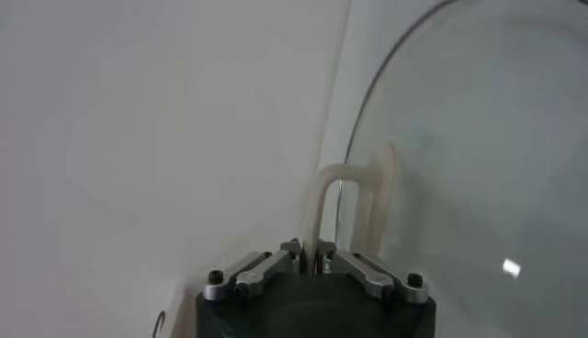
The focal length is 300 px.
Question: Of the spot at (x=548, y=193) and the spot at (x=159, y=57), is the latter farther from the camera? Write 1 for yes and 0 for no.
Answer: 1

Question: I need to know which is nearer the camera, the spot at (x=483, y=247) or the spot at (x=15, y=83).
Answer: the spot at (x=483, y=247)

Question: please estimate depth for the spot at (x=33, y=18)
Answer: 38.6 centimeters

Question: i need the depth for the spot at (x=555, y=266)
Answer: 10.8 centimeters

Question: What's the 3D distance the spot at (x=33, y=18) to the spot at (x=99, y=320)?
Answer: 49.1 centimeters

